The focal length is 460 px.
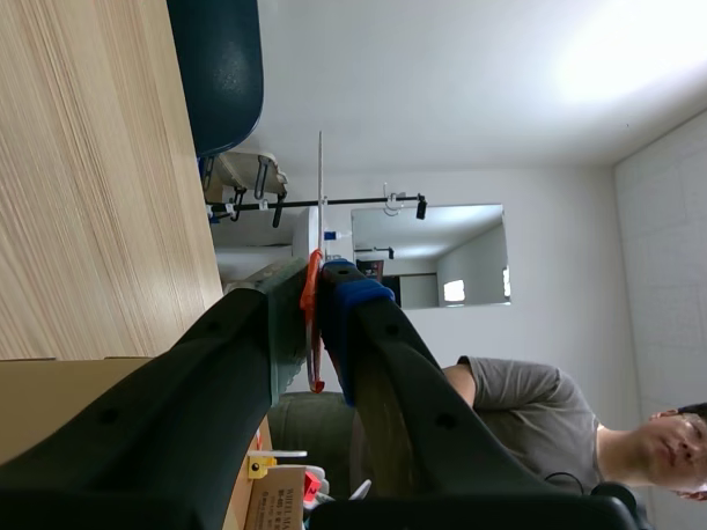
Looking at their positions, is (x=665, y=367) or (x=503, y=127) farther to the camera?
(x=665, y=367)

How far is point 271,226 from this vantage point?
2.450 m

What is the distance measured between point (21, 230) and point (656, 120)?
2415mm

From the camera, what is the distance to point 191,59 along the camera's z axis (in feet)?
1.586

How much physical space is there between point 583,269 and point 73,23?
8.787 ft

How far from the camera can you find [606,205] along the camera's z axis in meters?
2.538

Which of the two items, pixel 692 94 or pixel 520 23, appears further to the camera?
pixel 692 94

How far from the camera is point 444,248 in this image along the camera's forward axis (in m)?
2.960

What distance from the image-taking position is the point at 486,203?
255.9 cm

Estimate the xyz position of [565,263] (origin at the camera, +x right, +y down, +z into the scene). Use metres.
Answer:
(1.191, -0.010, 2.522)

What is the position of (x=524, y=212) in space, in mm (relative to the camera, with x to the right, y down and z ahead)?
(971, -299, 2548)

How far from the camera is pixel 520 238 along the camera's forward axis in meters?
2.541

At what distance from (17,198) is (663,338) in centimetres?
266.4

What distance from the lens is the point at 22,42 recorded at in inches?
9.37

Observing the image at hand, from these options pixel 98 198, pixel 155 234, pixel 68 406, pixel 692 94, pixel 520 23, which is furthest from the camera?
pixel 692 94

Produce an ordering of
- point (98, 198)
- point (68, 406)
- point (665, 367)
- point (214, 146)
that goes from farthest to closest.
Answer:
1. point (665, 367)
2. point (214, 146)
3. point (98, 198)
4. point (68, 406)

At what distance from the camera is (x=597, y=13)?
4.190ft

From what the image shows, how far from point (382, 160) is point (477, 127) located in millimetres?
546

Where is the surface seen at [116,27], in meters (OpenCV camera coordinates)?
(-0.179, -0.180, 0.338)

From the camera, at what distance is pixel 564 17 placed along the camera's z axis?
129.1 cm

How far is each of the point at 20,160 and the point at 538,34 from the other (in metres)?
1.507

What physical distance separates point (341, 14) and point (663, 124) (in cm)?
163.4
